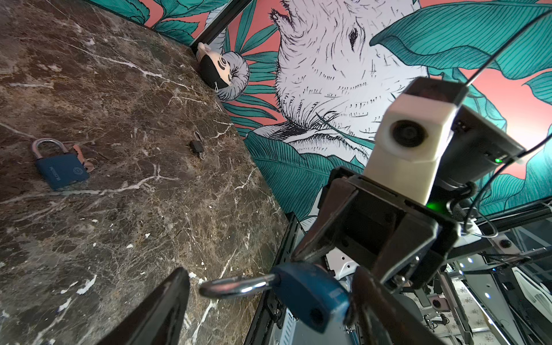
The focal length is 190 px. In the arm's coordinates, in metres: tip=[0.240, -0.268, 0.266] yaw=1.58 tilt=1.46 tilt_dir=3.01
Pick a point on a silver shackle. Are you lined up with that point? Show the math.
Silver shackle: pixel (41, 140)
Where the gripper would land if lowered vertically: (259, 282)
Offset right in the picture ≈ -0.153 m
Offset up in the picture ≈ 0.168 m
Picture right, in the arm's axes = (cos(yaw), sin(yaw)) = (cos(1.58), sin(1.58)) = (-0.009, 1.000)
Picture up, in the arm's axes = (-sin(yaw), cos(yaw)) = (-1.000, -0.009)
Move = offset right × picture right + offset up × picture up = -0.153 × (-0.009, 1.000) + 0.168 × (-1.000, -0.009) = (-0.167, -0.155) m
Goal = tip + move = (0.240, -0.268) + (-0.167, -0.155) = (0.073, -0.423) m
Distance to move = √((-0.167)² + (-0.155)²) = 0.228 m
Lined up (within 0.02 m)? 0.228 ≥ 0.02, so no
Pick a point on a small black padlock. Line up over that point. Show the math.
Small black padlock: pixel (62, 170)
Where the gripper would land if lowered vertically: (259, 282)
Offset right in the picture ≈ -0.115 m
Offset up in the picture ≈ 0.147 m
Picture right, in the arm's axes = (cos(yaw), sin(yaw)) = (cos(1.58), sin(1.58)) = (-0.009, 1.000)
Picture up, in the arm's axes = (-sin(yaw), cos(yaw)) = (-1.000, -0.009)
Move = offset right × picture right + offset up × picture up = -0.115 × (-0.009, 1.000) + 0.147 × (-1.000, -0.009) = (-0.146, -0.116) m
Goal = tip + move = (0.240, -0.268) + (-0.146, -0.116) = (0.094, -0.384) m
Distance to move = √((-0.146)² + (-0.116)²) = 0.186 m
Lined up to begin with (within 0.02 m)? 0.186 ≥ 0.02, so no
